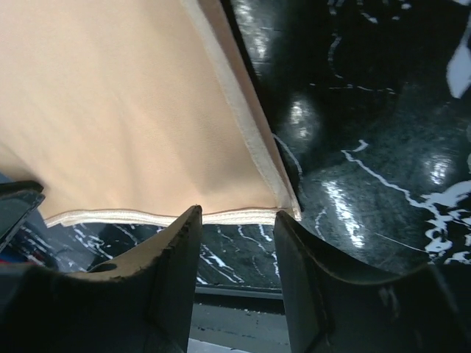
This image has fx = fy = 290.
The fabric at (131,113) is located 7.6 centimetres from the end effector's fingertips.
